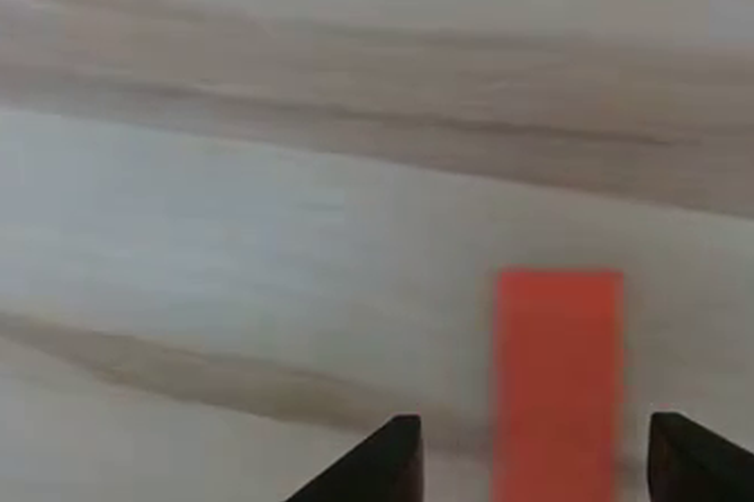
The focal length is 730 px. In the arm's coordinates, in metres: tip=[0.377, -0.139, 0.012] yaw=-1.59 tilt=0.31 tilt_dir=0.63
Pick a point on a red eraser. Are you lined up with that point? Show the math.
Red eraser: pixel (559, 417)
Where the gripper would land: (540, 410)
Offset right in the picture: about 0.003 m
Offset up in the picture: about -0.001 m
Picture right, in the arm's axes = (cos(yaw), sin(yaw)) = (cos(-1.59), sin(-1.59)) = (-0.019, -1.000)
Picture up, in the arm's axes = (-sin(yaw), cos(yaw)) = (1.000, -0.019)
Move = offset right * picture right + offset up * picture up = 0.003 * (-0.019, -1.000) + (-0.001) * (1.000, -0.019) = (-0.001, -0.003) m
Target = tip + move = (0.377, -0.139) + (-0.001, -0.003) = (0.376, -0.142) m
Distance to move = sqrt((-0.001)^2 + (-0.003)^2) = 0.003 m
Lined up (within 0.02 m)? 0.003 < 0.02, so yes
